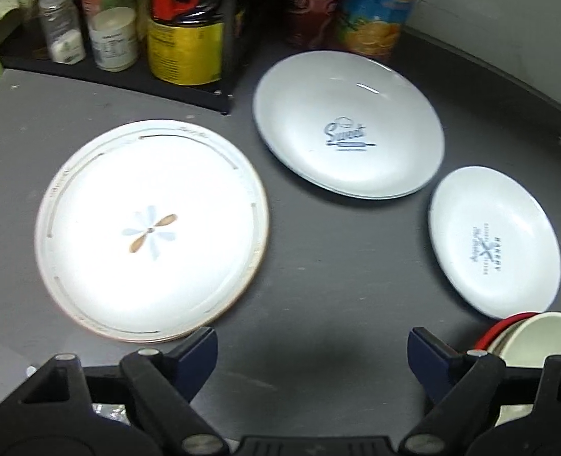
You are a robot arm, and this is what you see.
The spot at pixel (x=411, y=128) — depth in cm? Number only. 39.5
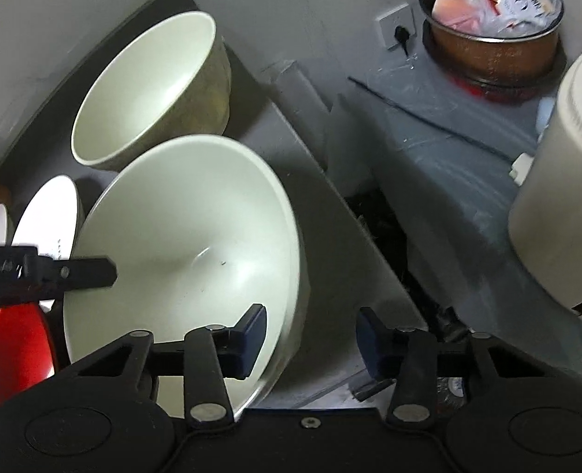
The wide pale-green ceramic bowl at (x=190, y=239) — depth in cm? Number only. 18.6
